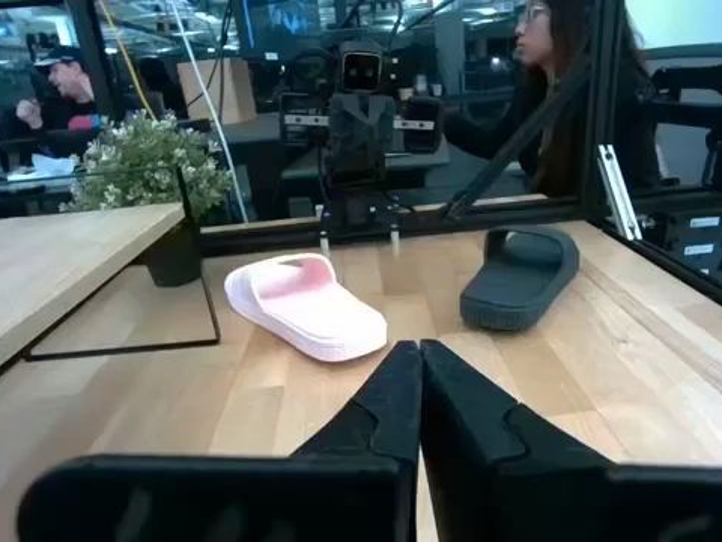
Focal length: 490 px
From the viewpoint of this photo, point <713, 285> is 50.5 cm away.
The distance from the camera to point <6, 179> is 217.2 cm.
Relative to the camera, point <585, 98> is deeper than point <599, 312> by 23.3 cm.
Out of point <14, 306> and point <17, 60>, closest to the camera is point <14, 306>.
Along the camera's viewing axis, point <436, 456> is 8.3 cm out.
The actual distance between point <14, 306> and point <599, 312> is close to 48.2 cm.
